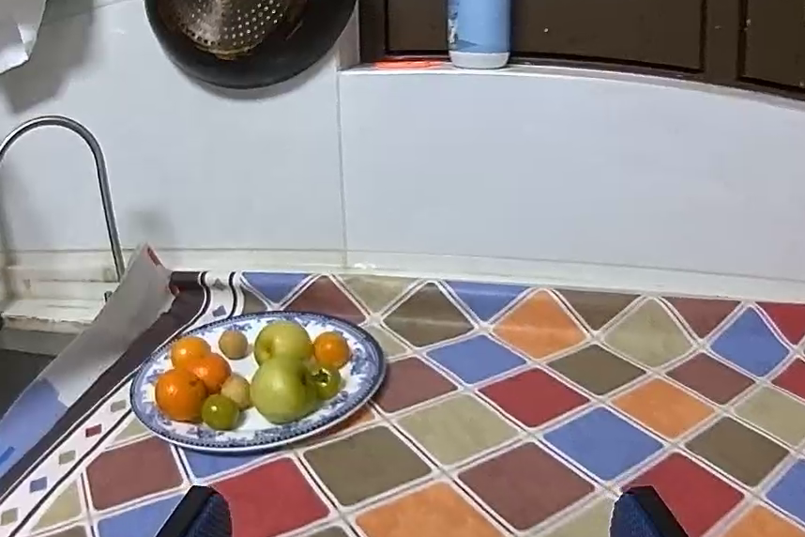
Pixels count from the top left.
The large green apple seen at (280, 386) is approximately four centimetres in width.
The direct distance between the blue-patterned plate seen at (363, 373) and the large green apple seen at (280, 386) works out to nine centimetres.
The distance between the lens and the blue-patterned plate is forty-eight centimetres.
